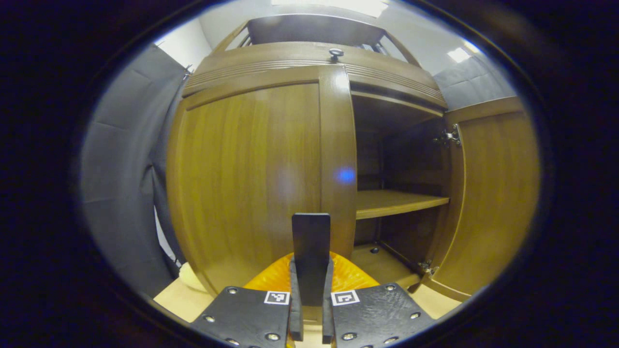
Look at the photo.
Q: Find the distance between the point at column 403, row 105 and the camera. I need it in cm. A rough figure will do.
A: I'd estimate 24 centimeters.
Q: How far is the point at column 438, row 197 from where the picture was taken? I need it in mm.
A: 272 millimeters from the camera.
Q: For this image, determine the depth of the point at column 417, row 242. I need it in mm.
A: Around 340 millimeters.
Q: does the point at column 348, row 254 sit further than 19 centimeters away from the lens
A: Nope.
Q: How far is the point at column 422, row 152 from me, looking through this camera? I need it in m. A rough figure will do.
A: 0.35 meters or so.
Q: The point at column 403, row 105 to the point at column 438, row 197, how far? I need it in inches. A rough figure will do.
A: Looks like 10 inches.
